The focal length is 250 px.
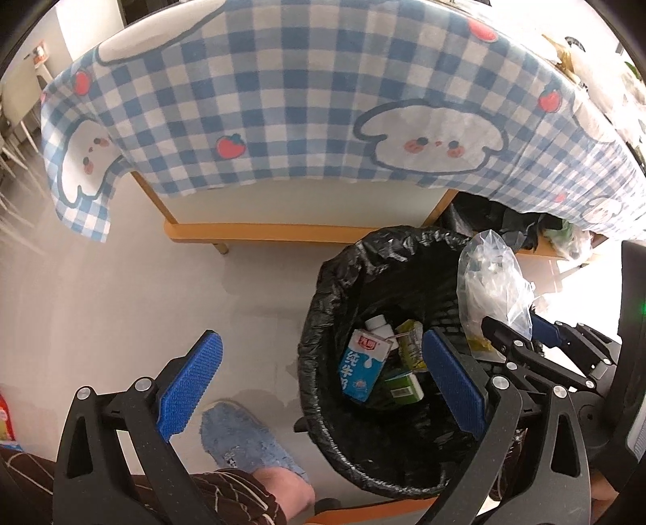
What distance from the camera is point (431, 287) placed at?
31.8cm

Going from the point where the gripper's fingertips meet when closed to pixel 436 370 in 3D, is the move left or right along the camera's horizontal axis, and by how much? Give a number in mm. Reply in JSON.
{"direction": "right", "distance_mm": 51}

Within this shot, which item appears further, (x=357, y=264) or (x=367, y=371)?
(x=367, y=371)

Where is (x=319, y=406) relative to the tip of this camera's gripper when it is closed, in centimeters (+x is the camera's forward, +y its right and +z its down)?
(5.2, -0.1, 8.2)

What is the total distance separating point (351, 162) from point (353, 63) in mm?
90

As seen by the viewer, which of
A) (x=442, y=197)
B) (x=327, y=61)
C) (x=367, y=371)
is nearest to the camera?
(x=327, y=61)

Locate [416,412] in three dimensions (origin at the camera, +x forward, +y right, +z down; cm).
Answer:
(33.8, 15.8, 24.3)

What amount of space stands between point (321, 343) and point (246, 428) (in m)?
0.30

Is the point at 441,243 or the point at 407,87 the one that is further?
the point at 441,243

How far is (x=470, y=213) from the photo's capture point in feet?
1.10

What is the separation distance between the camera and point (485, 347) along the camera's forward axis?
16.9cm

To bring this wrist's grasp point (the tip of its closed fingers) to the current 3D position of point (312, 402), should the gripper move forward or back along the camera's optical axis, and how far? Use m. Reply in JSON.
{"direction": "forward", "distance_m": 0.051}

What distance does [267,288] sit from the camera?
0.50 metres

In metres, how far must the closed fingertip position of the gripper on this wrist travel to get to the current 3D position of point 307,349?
0.08

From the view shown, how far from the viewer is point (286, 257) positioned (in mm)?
523

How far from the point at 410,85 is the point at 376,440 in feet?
1.18

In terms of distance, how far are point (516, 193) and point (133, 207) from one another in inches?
33.51

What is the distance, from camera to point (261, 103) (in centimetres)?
13.6

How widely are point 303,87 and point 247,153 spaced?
0.07m

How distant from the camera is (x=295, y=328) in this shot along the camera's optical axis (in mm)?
471

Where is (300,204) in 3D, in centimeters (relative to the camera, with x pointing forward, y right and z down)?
(30.2, -2.5, -7.5)

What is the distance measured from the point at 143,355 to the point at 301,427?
0.44m

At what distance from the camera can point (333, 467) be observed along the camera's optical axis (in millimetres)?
159

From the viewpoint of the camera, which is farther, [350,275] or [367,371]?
[367,371]

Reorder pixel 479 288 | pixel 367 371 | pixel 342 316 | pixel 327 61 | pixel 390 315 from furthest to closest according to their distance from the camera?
pixel 390 315
pixel 367 371
pixel 342 316
pixel 479 288
pixel 327 61

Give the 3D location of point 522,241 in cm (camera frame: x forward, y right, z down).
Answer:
(33.2, 35.6, -4.2)

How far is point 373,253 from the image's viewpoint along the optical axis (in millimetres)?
225
